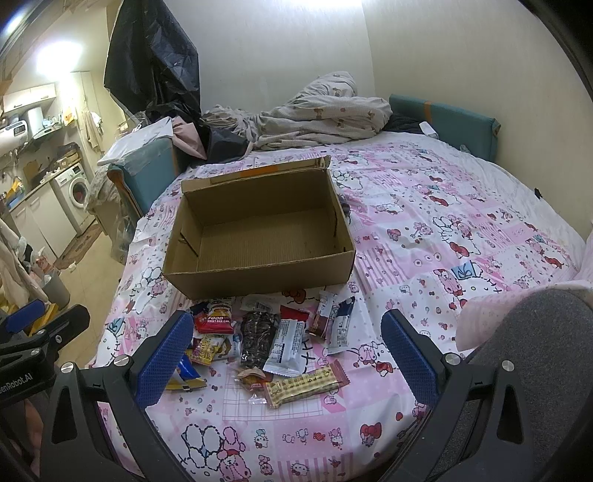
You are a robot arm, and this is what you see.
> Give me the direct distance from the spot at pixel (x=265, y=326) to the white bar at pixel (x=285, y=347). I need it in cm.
Looks like 5 cm.
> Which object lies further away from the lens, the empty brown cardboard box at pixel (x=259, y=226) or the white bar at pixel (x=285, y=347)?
The empty brown cardboard box is more distant.
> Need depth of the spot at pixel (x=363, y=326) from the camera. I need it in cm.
29 cm or so.
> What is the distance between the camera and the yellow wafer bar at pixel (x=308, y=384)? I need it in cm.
Maybe 23 cm.
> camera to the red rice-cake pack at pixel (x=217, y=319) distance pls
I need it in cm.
Estimated at 29 cm.
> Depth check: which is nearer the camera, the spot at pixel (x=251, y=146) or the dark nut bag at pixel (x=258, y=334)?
I'd say the dark nut bag at pixel (x=258, y=334).
